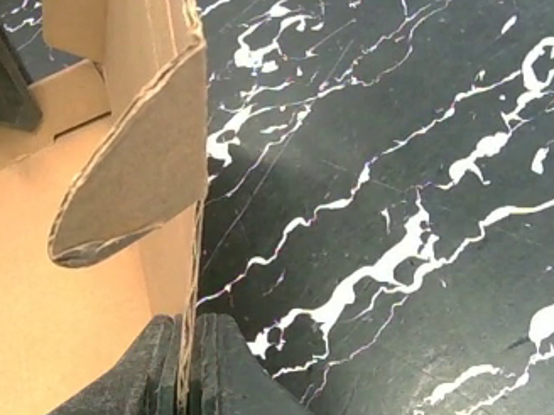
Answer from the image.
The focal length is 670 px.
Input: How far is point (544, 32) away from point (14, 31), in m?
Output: Approx. 0.281 m
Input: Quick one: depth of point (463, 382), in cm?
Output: Approx. 24.0 cm
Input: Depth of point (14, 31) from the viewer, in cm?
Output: Approx. 38.2 cm
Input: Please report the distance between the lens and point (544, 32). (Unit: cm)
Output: Approx. 29.7 cm
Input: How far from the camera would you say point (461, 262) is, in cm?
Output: Approx. 26.0 cm
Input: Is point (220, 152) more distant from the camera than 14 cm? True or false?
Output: True
